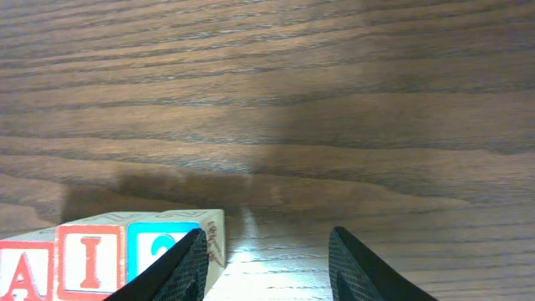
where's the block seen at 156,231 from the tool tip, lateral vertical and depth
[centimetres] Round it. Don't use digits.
Four centimetres to the left, zero centimetres up, one centimetre forward
